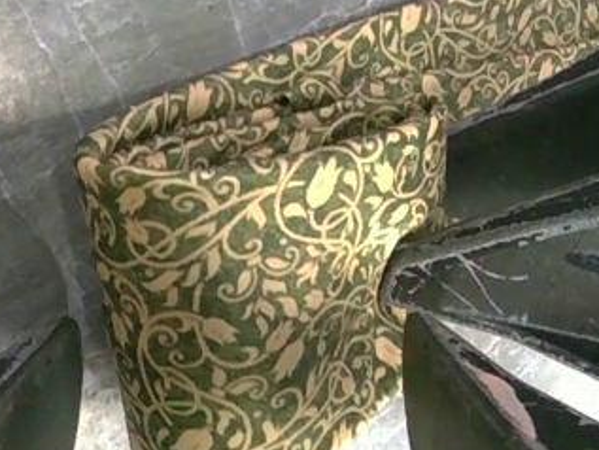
Which is the more distant of the spot at pixel (91,424) and the spot at pixel (259,161)? Return JSON.
Answer: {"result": "spot at pixel (91,424)"}
Guess how far the spot at pixel (57,108) is from the lens. I need it in centimeters. Roughly is fine. Return JSON.
Answer: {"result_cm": 14}
the camera and the spot at pixel (429,248) less than 10 cm apart? Return JSON.
Answer: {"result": false}
Quick one: depth of the spot at pixel (68,167) in centimeters? Roughly is fine. Return JSON.
Answer: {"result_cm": 15}
What's the range from the camera to the spot at pixel (318,422) in centimeters? Roughly is fine. Return JSON.
Answer: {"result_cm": 15}
Could you estimate how far the spot at pixel (148,63) is from the camera in centimeters? Roughly is fine. Return JSON.
Answer: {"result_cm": 15}
